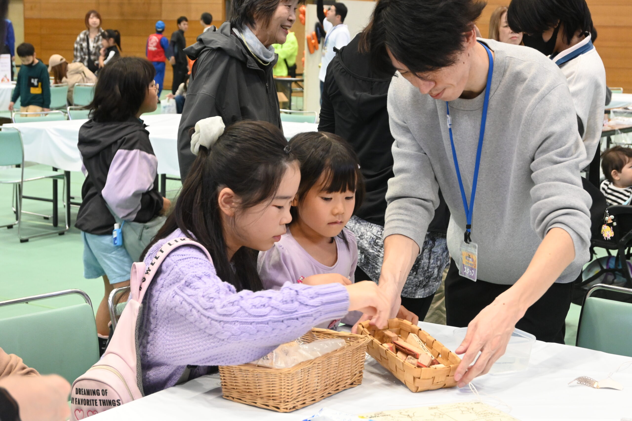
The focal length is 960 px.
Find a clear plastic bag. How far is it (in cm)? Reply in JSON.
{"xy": [298, 353], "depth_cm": 178.3}
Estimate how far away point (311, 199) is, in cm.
227.7
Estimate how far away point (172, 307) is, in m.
1.741
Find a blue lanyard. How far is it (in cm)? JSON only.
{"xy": [478, 153], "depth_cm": 200.9}
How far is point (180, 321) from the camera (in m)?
1.749
